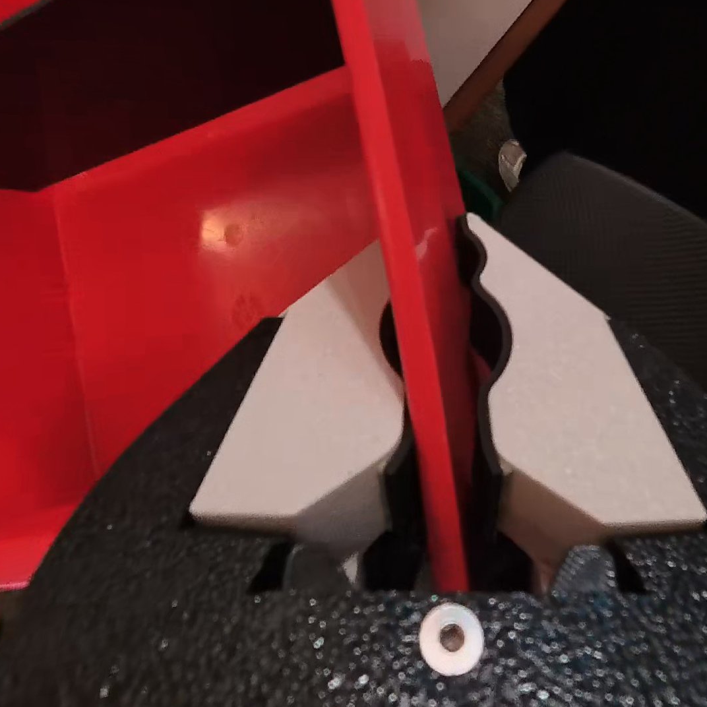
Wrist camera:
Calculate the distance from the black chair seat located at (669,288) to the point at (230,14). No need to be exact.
9 inches
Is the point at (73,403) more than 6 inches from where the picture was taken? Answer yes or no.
yes
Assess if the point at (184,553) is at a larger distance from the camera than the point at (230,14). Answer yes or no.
no
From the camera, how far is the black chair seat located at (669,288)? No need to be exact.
10 inches
